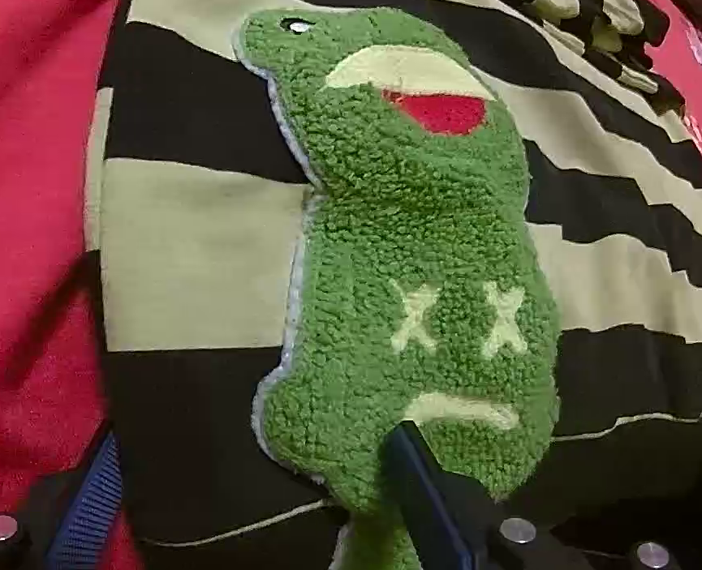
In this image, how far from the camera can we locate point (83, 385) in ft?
0.320

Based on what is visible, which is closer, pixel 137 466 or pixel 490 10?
pixel 137 466

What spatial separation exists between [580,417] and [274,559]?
0.428ft

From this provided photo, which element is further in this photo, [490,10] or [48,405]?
[490,10]

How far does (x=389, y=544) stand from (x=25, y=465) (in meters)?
0.093

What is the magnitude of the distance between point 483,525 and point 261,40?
134mm

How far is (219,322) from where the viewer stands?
0.104 m

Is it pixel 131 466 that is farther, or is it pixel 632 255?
pixel 632 255

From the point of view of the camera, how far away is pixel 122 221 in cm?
9.7

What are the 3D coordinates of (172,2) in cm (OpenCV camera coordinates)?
(-4.8, -8.3, 12.1)

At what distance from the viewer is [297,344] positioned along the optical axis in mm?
112

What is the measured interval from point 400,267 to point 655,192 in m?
0.224

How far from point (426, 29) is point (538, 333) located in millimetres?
111

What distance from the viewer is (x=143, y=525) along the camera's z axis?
0.298ft

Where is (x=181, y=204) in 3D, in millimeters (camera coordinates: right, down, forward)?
(-37, -18, 105)

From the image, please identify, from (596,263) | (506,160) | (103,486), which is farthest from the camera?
(596,263)

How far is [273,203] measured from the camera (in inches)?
4.62

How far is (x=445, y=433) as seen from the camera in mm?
125

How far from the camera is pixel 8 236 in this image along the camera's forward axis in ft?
0.301

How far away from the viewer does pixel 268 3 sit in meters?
0.145

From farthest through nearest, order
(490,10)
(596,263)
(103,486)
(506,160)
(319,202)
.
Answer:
(490,10)
(596,263)
(506,160)
(319,202)
(103,486)

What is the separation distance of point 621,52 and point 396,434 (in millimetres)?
365

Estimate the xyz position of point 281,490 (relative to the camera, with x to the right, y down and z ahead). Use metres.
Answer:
(-0.015, 0.046, 0.105)
